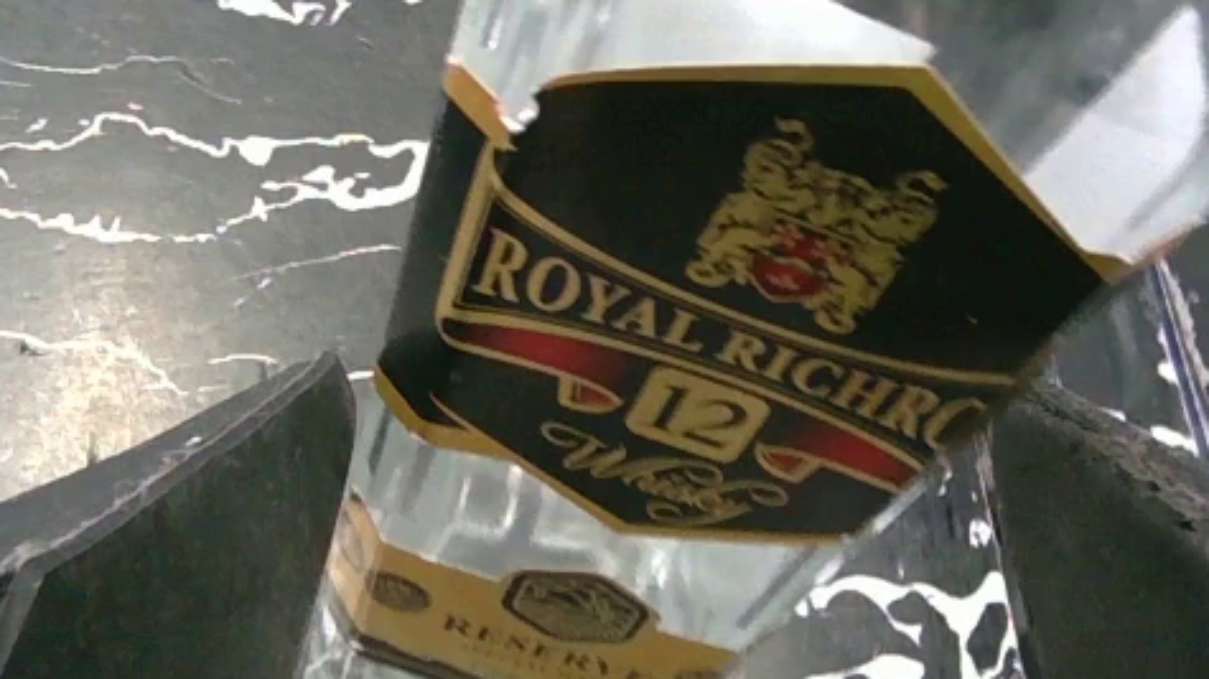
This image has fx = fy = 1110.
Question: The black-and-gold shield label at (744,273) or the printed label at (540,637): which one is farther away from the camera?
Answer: The printed label

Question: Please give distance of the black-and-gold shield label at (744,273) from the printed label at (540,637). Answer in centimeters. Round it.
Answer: 8 centimeters

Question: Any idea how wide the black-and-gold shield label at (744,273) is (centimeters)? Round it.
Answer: 7 centimeters

